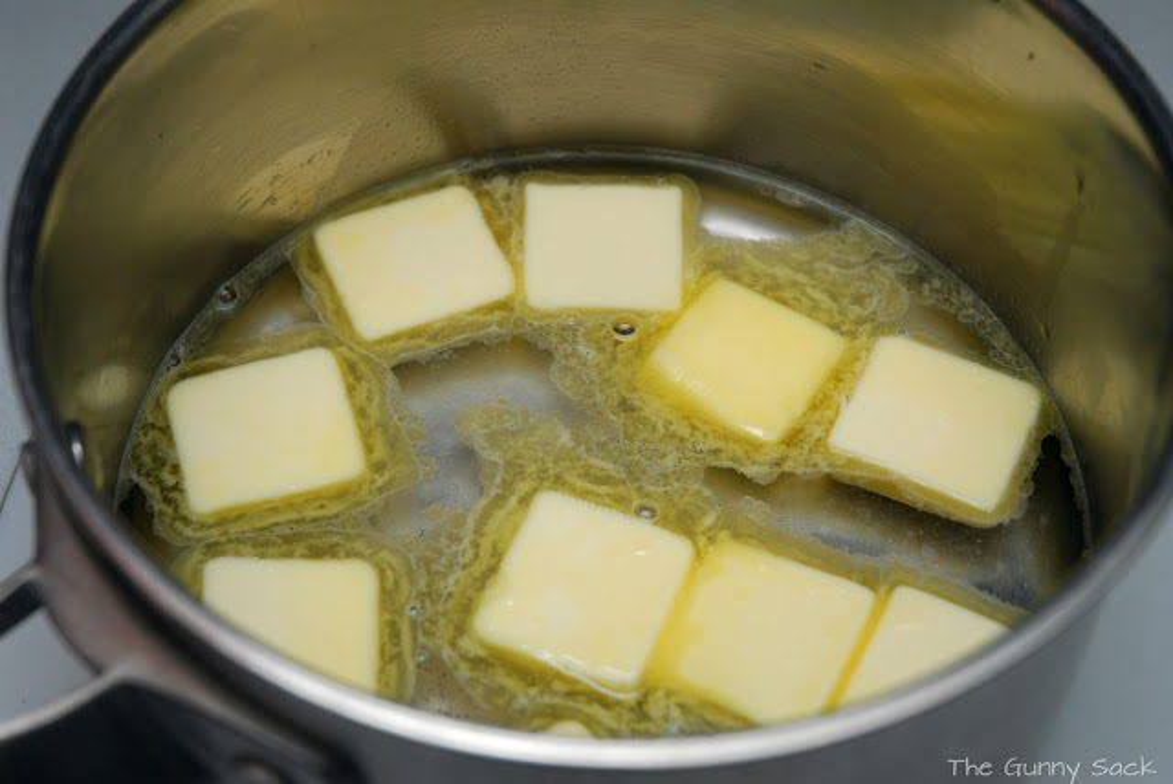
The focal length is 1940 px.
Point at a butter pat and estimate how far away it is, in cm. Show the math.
Pixel: (583, 590)
Opposite edges: (473, 620), (691, 561)
Size in the image = √((691 − 473)² + (620 − 561)²) = 226 px
Physical size ≈ 4.2 cm
Distance = focal length × physical size ÷ size in the image = 1940 × 4.2 ÷ 226 = 36.1 cm
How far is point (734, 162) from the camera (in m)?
0.440
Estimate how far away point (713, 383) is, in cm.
39.5
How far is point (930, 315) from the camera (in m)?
0.421
